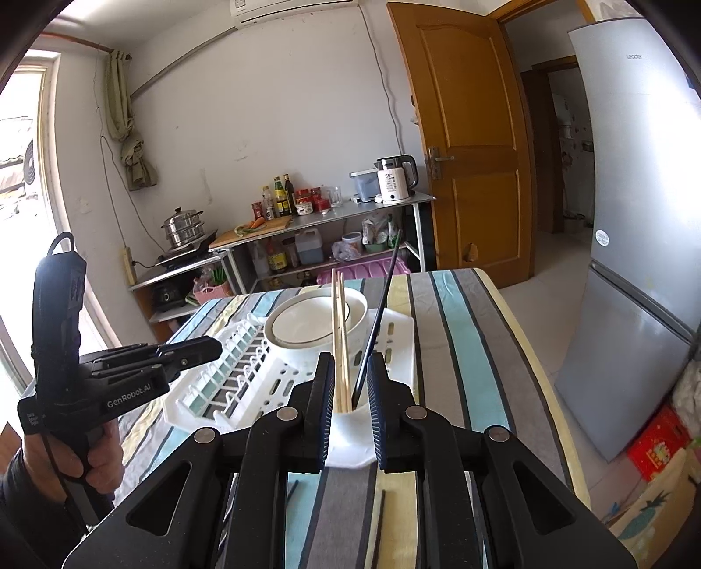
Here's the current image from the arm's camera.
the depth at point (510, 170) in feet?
~4.4 feet
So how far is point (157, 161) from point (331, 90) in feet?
~4.3 feet
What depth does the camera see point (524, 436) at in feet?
~0.7 feet
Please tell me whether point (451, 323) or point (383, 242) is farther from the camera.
Point (383, 242)
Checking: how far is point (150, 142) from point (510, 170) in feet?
~8.0 feet
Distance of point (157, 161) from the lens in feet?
~4.5 feet
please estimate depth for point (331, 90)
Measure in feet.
~4.5 feet
